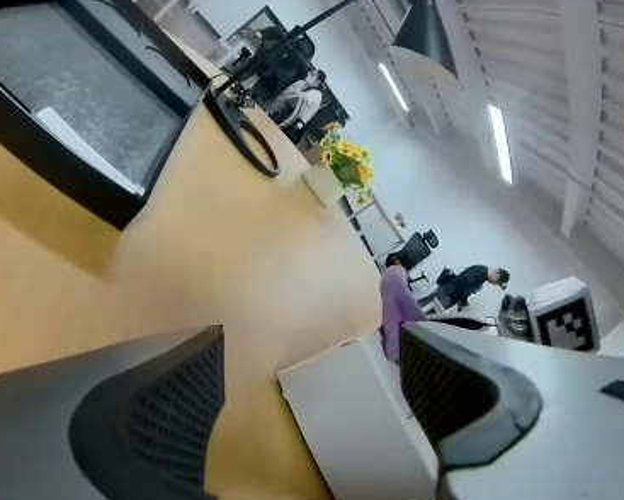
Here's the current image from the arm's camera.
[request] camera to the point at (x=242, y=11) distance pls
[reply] The depth is 3.48 m.
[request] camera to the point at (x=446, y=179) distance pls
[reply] The depth is 4.16 m.
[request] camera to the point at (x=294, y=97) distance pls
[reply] The depth is 2.00 m.
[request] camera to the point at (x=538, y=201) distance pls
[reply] The depth is 3.04 m.
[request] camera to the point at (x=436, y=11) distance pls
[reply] The depth is 0.30 m.
